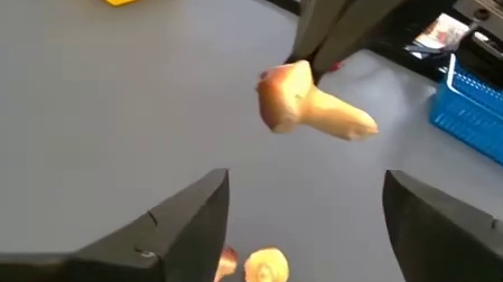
> Describe the move, relative to the hand, that would put the fingertips at the small mushroom located at (266, 264). (Unit: cm) Count right and down and forward as positive.
(-1, +11, +9)
